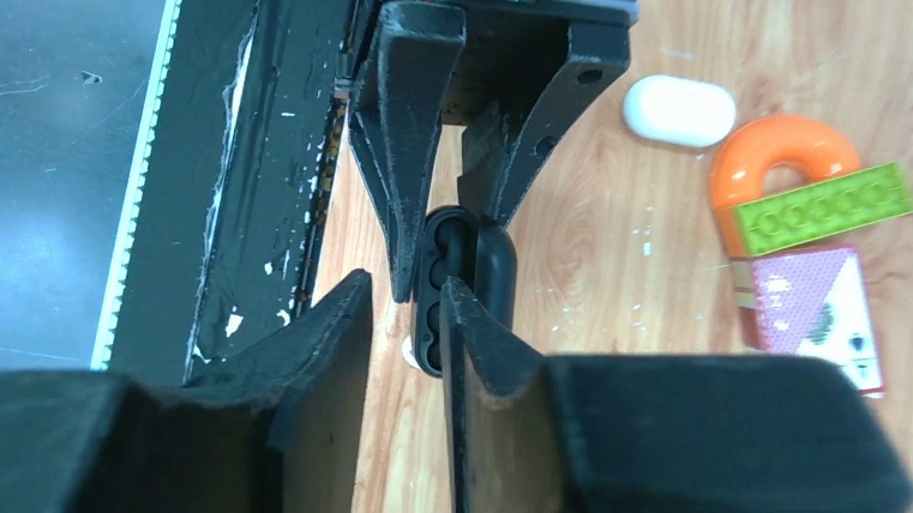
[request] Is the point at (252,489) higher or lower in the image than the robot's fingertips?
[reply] The point at (252,489) is lower in the image.
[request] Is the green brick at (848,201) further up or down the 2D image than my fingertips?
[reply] In the 2D image, the green brick at (848,201) appears further up.
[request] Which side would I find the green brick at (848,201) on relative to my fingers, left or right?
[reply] The green brick at (848,201)? right.
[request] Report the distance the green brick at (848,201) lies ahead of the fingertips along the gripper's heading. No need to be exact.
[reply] About 0.12 m.
